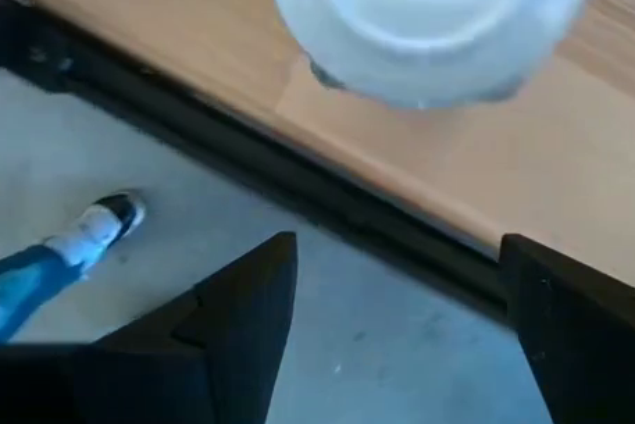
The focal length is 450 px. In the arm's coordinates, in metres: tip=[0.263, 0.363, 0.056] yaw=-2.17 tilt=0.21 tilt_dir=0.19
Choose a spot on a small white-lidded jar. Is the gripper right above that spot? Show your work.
Small white-lidded jar: pixel (428, 11)
Where the gripper would land: (414, 187)
Gap right in the picture ≈ 0.004 m
Gap up in the picture ≈ 0.050 m
Picture right, in the arm's axes = (cos(yaw), sin(yaw)) = (cos(-2.17), sin(-2.17)) = (-0.564, -0.826)
Picture up, in the arm's axes = (-sin(yaw), cos(yaw)) = (0.826, -0.564)
Move = gap right × picture right + gap up × picture up = 0.004 × (-0.564, -0.826) + 0.050 × (0.826, -0.564) = (0.039, -0.032) m
New position = tip + move = (0.263, 0.363) + (0.039, -0.032) = (0.302, 0.331) m
Distance to move = √(0.039² + (-0.032)²) = 0.050 m
Lined up (within 0.02 m)? 0.050 ≥ 0.02, so no
